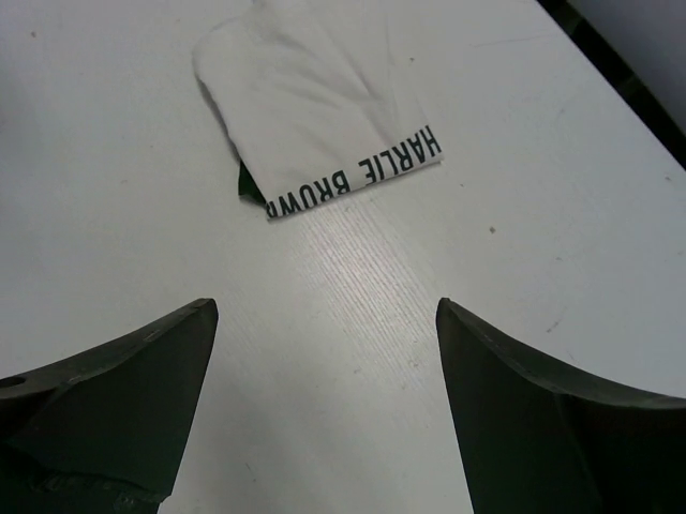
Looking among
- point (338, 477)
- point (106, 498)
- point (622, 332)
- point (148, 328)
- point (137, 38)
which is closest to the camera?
point (106, 498)

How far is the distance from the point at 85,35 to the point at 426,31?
374mm

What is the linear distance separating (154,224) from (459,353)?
372 millimetres

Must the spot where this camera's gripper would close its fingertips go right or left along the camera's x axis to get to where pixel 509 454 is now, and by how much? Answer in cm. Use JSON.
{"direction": "right", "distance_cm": 4.1}

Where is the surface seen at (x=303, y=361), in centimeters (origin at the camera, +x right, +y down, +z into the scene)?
(-3.7, 9.2, 39.6)

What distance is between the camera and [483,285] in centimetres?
41.7

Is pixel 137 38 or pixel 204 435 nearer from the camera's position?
pixel 204 435

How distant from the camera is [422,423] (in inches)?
15.37

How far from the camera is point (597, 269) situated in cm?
42.5

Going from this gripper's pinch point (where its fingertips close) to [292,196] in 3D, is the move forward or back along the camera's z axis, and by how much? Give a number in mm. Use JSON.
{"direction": "forward", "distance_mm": 255}

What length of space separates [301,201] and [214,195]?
3.57 inches

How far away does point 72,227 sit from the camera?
411mm

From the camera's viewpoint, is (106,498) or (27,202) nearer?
(106,498)

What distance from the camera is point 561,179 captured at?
17.36 inches

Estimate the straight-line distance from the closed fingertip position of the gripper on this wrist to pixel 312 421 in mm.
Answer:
271

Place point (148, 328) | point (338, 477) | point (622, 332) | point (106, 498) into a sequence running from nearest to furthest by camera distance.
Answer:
point (106, 498)
point (148, 328)
point (338, 477)
point (622, 332)

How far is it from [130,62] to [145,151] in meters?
0.106

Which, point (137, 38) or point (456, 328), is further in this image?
point (137, 38)

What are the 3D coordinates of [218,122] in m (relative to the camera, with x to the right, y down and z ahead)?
(-0.131, -0.148, 0.438)

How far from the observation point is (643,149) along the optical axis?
45.1 cm

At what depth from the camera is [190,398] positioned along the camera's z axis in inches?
4.98

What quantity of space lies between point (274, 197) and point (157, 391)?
312mm

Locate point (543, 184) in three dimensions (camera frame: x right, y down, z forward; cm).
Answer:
(21.1, -8.3, 43.9)

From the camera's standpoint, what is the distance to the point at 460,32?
469mm

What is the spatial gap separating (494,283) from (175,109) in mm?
375

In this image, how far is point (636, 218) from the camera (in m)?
0.436

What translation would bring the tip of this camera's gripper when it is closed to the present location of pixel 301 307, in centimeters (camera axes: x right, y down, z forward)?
(-3.4, 2.6, 25.6)
